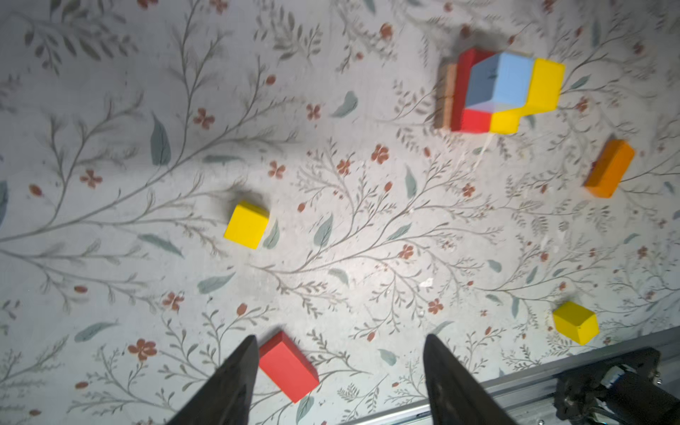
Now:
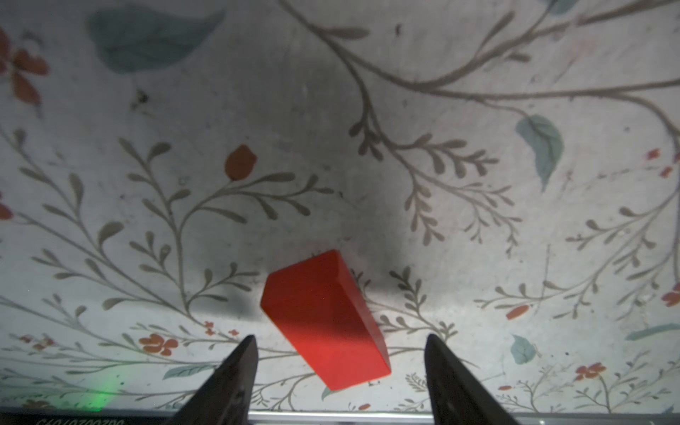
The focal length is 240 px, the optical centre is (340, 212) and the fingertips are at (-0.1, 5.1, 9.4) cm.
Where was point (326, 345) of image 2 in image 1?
[285, 375]
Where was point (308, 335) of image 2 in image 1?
[278, 373]
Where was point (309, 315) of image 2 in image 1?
[275, 361]
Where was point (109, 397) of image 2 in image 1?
out of view
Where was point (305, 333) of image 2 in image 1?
[275, 371]
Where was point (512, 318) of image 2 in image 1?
[371, 340]
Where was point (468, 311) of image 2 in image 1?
[348, 342]
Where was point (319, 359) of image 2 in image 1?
[284, 384]
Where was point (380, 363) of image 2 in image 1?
[313, 380]
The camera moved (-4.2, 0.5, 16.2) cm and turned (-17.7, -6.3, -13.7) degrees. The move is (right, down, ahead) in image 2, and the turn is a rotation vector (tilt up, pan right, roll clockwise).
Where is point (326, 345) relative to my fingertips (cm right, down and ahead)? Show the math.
In image 1: (285, 375)
Lens distortion: small, but non-square pixels can throw off triangulation
Depth: about 9.2 cm
Right of the camera: about -0.6 cm
Down from the camera: about 4.8 cm
Offset = (right, down, depth) - fingertips = (-0.6, 4.8, 9.2) - (-0.1, 5.1, 9.4) = (-0.5, -0.3, -0.2) cm
Is that point where the fingertips would close? yes
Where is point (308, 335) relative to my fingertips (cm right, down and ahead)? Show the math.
In image 1: (278, 373)
Lens distortion: small, but non-square pixels can throw off triangulation
Depth: about 8.9 cm
Right of the camera: about -1.2 cm
Down from the camera: about 4.3 cm
Offset = (right, down, depth) - fingertips = (-1.2, 4.3, 8.9) - (-0.1, 5.1, 9.4) = (-1.1, -0.8, -0.5) cm
Is that point where the fingertips would close? yes
